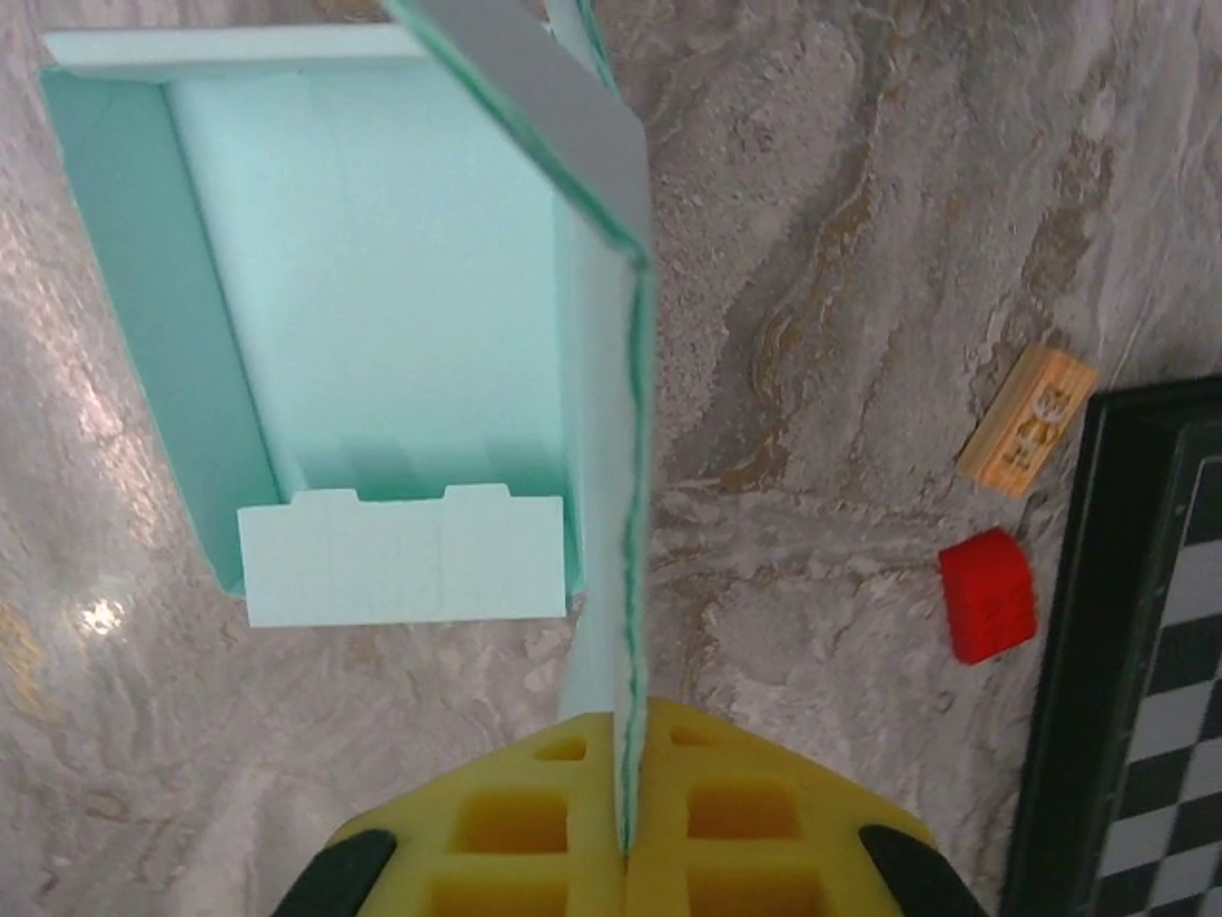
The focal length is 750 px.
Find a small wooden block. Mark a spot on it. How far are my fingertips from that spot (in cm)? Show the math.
Where the fingertips would meet: at (622, 741), depth ≈ 9.3 cm
Small wooden block: at (1051, 386), depth ≈ 29.7 cm
Ahead = object depth - fingertip depth = 29.7 - 9.3 = 20.4 cm
Right of the fingertips ≈ 17.5 cm
Down from the fingertips ≈ -6.5 cm
Total distance = sqrt(ahead^2 + right^2 + down^2) = sqrt(20.4^2 + 17.5^2 + (-6.5)^2) = 27.7 cm
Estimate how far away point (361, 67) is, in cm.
19.2
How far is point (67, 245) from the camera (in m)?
0.214
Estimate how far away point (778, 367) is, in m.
0.282
